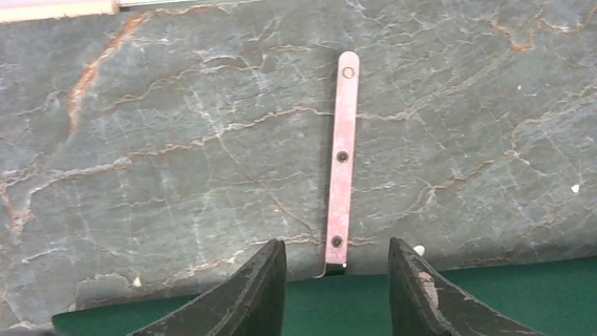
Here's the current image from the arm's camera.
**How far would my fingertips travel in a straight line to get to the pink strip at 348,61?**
0.142 meters

